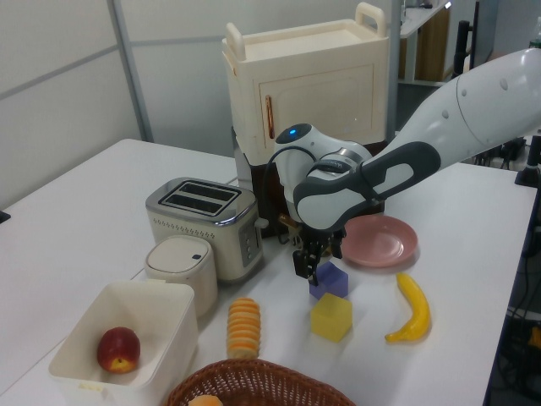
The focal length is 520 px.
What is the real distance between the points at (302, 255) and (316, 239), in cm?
4.1
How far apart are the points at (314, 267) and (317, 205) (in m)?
0.27
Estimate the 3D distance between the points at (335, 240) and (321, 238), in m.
0.08
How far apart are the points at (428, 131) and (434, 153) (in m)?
0.03
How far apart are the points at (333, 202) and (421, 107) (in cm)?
18.9
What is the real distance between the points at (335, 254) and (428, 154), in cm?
46.8
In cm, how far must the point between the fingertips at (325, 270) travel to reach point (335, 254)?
4.4
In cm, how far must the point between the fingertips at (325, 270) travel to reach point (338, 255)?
4.5
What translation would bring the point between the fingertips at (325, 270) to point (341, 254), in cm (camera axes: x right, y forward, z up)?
3.4, 1.0, 3.3
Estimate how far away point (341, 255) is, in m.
1.12
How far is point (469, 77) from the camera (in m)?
0.68
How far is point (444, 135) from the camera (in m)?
0.69
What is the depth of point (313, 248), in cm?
102.6
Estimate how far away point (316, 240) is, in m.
1.01
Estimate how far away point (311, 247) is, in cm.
102.1
